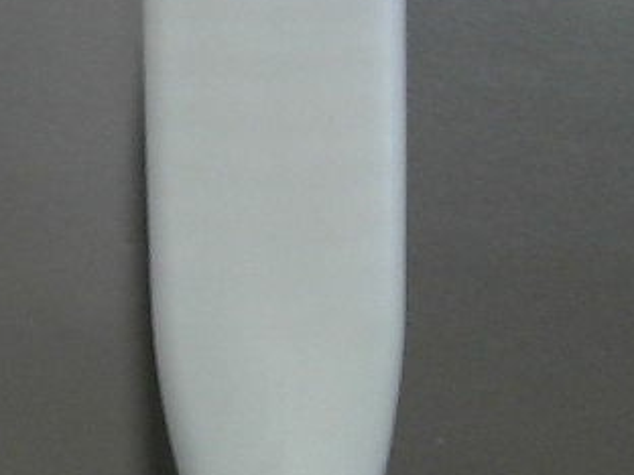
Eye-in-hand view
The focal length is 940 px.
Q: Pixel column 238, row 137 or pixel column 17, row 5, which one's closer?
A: Pixel column 238, row 137.
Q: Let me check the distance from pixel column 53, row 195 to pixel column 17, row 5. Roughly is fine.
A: 0.05m.
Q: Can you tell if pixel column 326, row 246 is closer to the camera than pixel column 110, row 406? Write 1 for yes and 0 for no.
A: 1
